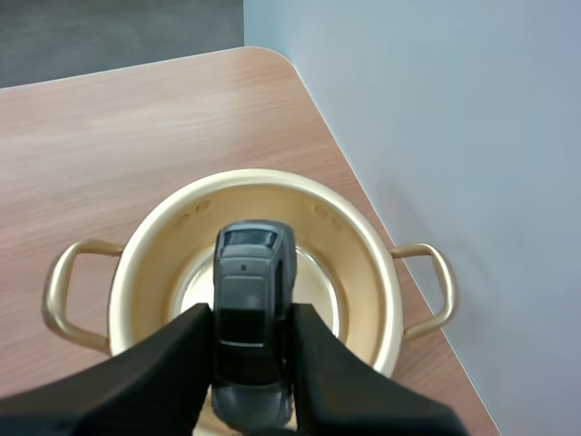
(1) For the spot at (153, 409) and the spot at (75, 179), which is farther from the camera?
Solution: the spot at (75, 179)
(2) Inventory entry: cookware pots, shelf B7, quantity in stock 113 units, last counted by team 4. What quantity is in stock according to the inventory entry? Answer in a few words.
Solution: 113 units
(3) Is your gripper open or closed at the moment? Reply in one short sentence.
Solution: My gripper is closed on an object.
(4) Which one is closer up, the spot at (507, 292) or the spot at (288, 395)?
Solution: the spot at (288, 395)
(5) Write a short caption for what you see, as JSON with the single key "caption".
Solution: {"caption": "A dark toy car held above a gold-coloured pot with two handles"}
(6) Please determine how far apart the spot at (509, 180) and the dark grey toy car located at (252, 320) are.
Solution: about 14.8 centimetres
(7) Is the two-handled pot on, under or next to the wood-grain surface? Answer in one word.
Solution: On
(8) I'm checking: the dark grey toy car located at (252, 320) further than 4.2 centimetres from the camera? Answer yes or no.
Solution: yes
